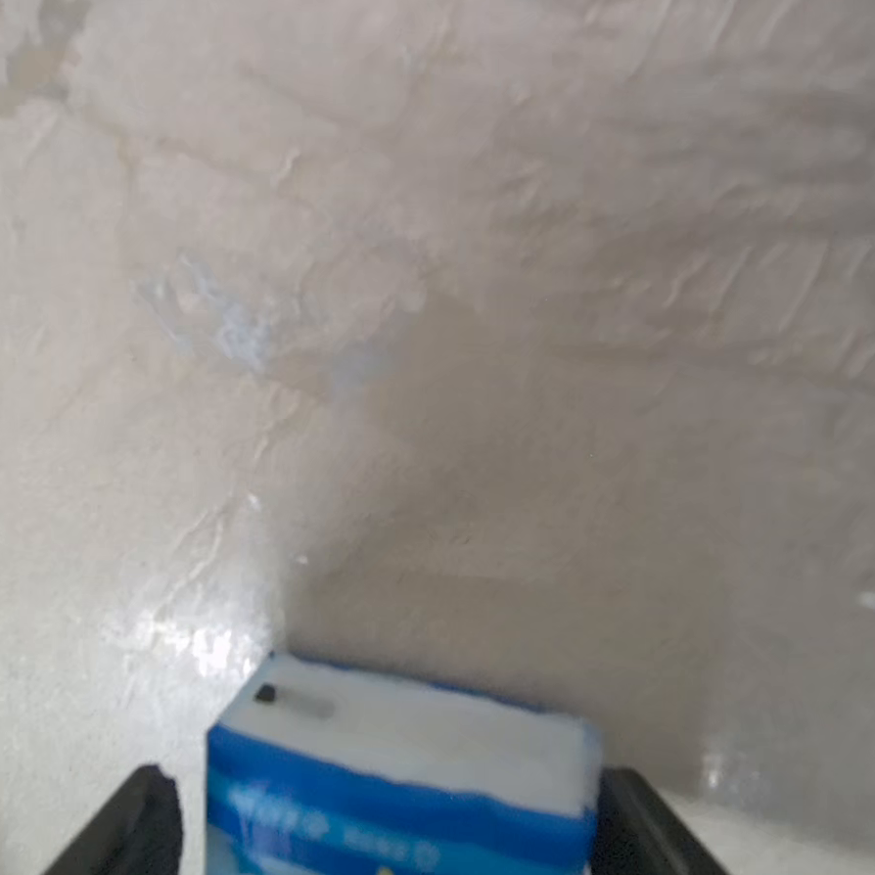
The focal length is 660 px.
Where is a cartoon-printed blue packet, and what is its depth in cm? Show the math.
Location: (398, 803)
Edges: (208, 841), (590, 849)
Size in pixels = √((590 - 208)² + (849 - 841)²) = 382 px
True size ≈ 5.1 cm
Distance from the camera = focal length · true size / size in pixels = 660 · 5.1 / 382 = 8.8 cm
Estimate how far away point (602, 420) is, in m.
0.097
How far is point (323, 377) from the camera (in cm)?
10.4
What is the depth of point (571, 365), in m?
0.096
